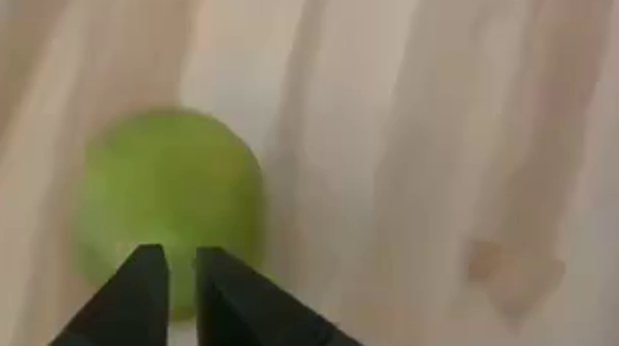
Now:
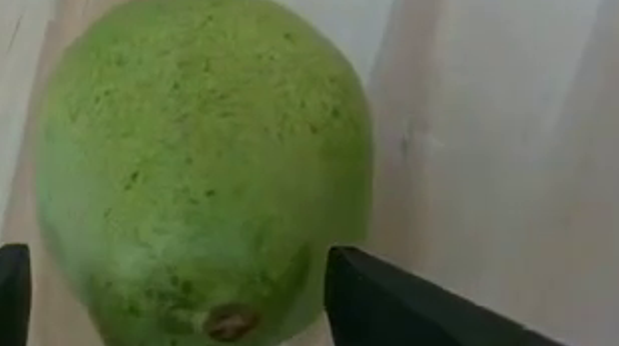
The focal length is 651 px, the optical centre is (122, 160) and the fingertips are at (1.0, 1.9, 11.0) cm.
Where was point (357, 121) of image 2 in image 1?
[255, 184]
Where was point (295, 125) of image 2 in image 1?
[222, 187]
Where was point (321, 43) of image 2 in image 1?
[237, 138]
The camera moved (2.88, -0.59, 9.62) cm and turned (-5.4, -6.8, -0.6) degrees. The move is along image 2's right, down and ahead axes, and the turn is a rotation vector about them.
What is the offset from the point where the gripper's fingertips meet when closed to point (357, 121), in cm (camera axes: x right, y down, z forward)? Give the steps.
In image 1: (255, 184)
Lens distortion: small
Corrected for the turn = (255, 184) rotated by (5.4, 6.8, 0.6) degrees = (338, 124)
Disparity in x = 338 - 357 = -19 px
Pixels from centre = 338 - 122 = 216 px
Depth = (focal length · move right - pixels from centre · move ahead) / disparity = (651 · 2.88 - 216 · 9.62) / (-19) = (1874.88 - 2077.92) / (-19) = -203.04 / (-19) = 10.7 cm
Right of the camera = (x - centre x) · depth / focal length = (357 - 122) · 10.7 / 651 = 3.9 cm
Down from the camera = (y - centre y) · depth / focal length = (121 - 160) · 10.7 / 651 = -0.6 cm
From the fingertips = (right, down, depth) - fingertips = (3.9, -0.6, 10.7) - (1.0, 1.9, 11.0) = (2.9, -2.5, -0.3) cm
Between the fingers? no
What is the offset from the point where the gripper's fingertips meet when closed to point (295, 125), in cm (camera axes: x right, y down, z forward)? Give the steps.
In image 1: (222, 187)
Lens distortion: small
Corrected for the turn = (222, 187) rotated by (5.4, 6.8, 0.6) degrees = (303, 127)
Disparity in x = 303 - 295 = 8 px, too small to triangulate
Depth by eye ≈ 10.6 cm
Right of the camera = (x - centre x) · depth / focal length = (295 - 122) · 10.6 / 651 = 2.8 cm
Down from the camera = (y - centre y) · depth / focal length = (125 - 160) · 10.6 / 651 = -0.6 cm
From the fingertips = (right, down, depth) - fingertips = (2.8, -0.6, 10.6) - (1.0, 1.9, 11.0) = (1.8, -2.5, -0.4) cm
Between the fingers? no
